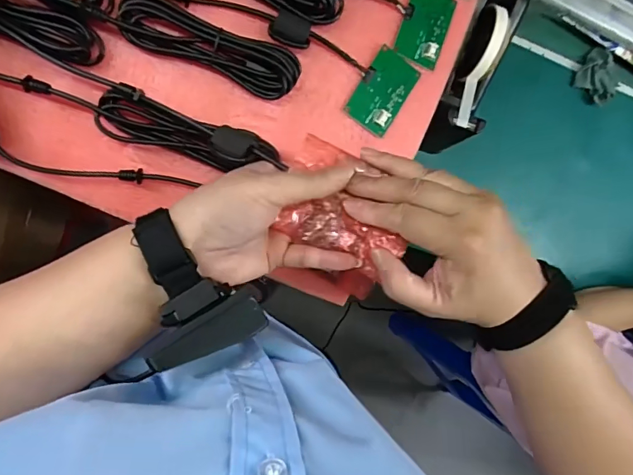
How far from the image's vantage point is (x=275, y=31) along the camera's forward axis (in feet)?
1.17

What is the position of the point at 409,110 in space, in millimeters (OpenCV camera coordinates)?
(86, -117, 397)

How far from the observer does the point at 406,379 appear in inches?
55.76

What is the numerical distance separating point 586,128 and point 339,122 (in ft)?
1.39

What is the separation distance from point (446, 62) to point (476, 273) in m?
0.23

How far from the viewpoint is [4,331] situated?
0.23m

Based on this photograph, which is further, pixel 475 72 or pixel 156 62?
pixel 475 72

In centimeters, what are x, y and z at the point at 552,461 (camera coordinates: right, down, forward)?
(16.8, 15.9, 30.6)

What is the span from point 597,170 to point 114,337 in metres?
0.65

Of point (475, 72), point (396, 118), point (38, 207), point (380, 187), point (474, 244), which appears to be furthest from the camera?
point (38, 207)

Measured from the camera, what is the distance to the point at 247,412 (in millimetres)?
194

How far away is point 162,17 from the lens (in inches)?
13.60

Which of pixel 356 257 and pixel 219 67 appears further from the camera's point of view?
pixel 219 67

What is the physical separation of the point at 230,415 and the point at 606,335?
59.1cm

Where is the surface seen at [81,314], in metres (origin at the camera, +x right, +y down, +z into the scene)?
(-0.132, 0.043, 0.241)

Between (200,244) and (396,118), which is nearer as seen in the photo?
(200,244)

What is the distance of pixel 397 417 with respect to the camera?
1410 millimetres

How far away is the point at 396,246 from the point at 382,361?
121.2 centimetres

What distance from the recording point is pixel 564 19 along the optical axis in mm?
563

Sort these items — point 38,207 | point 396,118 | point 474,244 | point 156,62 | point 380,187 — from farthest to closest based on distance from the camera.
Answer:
point 38,207, point 396,118, point 156,62, point 380,187, point 474,244

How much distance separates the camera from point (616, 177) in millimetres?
617

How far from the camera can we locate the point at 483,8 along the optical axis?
477 millimetres

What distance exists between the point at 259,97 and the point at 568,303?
0.922 feet
